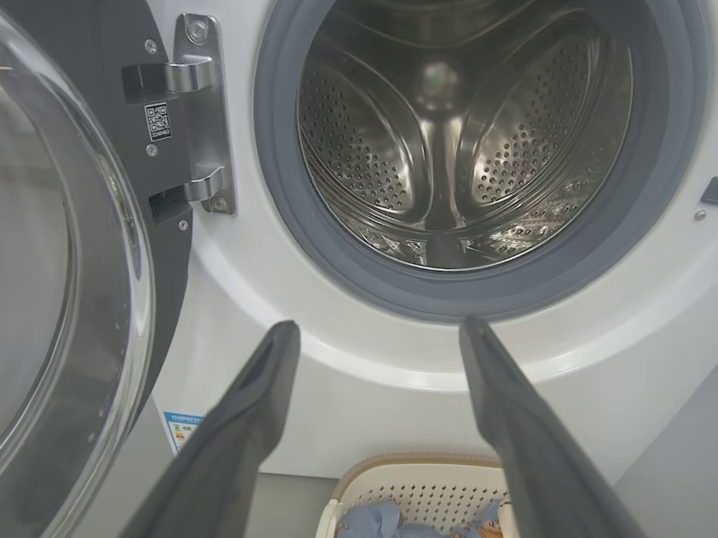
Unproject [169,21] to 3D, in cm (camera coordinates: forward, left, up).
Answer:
(25.3, 11.8, 15.4)

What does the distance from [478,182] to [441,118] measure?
0.12 m

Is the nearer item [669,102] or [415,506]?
[669,102]

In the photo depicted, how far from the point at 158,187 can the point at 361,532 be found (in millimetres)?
345

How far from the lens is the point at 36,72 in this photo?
0.16 meters

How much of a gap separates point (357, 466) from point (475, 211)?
0.43m

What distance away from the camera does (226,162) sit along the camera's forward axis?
0.30m

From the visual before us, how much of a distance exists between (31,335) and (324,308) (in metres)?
0.22

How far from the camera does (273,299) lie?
379 millimetres

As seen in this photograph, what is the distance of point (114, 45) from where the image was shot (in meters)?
0.20

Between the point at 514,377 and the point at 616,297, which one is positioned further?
the point at 616,297

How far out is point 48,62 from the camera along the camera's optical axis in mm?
159

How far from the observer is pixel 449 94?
1.870 feet

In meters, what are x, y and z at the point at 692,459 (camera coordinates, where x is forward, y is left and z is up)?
(0.599, -0.524, -0.302)

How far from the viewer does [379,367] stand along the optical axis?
1.363 ft

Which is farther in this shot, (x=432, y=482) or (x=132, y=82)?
(x=432, y=482)

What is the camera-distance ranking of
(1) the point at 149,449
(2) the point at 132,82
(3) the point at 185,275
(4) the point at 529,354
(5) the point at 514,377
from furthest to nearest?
(1) the point at 149,449 > (4) the point at 529,354 > (3) the point at 185,275 > (2) the point at 132,82 > (5) the point at 514,377

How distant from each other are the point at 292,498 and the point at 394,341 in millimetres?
267

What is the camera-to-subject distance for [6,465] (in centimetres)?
20.9

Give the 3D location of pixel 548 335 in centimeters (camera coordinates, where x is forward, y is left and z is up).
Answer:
(38.5, -18.3, -6.5)

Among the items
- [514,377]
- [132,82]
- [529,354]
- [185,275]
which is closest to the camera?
[514,377]

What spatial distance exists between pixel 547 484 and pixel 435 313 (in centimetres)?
31.9

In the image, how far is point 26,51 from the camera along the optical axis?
151 millimetres
